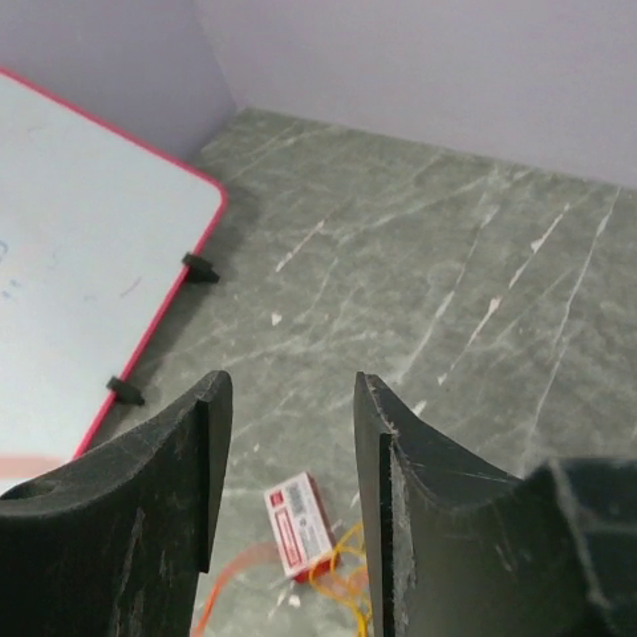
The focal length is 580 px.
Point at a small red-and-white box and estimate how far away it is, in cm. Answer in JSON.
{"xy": [297, 518], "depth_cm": 42.1}
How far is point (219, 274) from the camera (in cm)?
64.3
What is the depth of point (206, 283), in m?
0.64
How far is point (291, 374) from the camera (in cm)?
52.5
